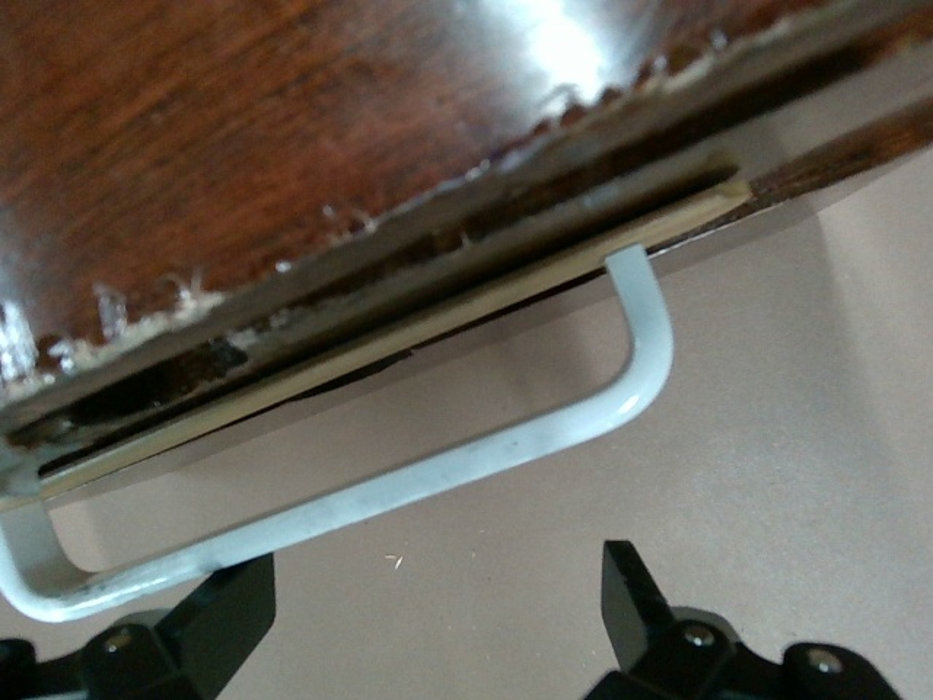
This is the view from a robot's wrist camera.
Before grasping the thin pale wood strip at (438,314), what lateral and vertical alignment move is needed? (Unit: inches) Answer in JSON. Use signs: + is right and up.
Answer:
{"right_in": 0.2, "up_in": 2.9}
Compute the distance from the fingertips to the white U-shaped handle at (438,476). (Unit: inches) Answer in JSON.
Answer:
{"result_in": 2.5}
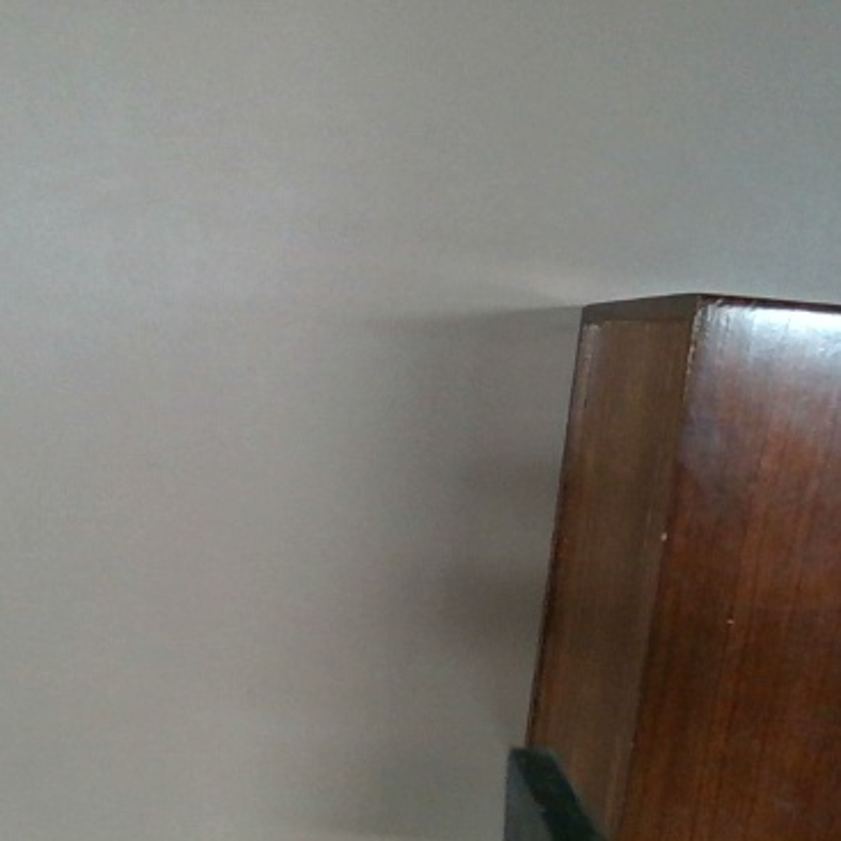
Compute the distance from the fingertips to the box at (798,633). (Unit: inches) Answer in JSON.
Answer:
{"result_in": 14.0}
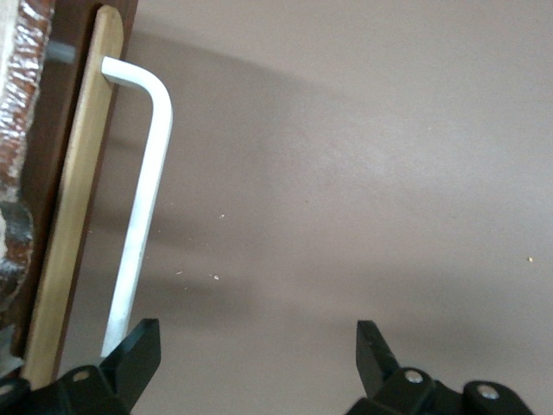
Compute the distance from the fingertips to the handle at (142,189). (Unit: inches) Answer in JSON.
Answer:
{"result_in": 3.5}
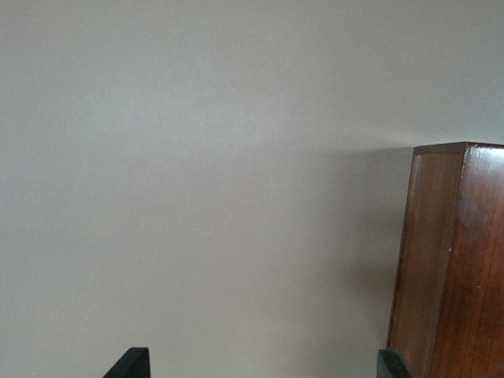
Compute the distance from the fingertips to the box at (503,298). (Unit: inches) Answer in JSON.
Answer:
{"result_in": 13.8}
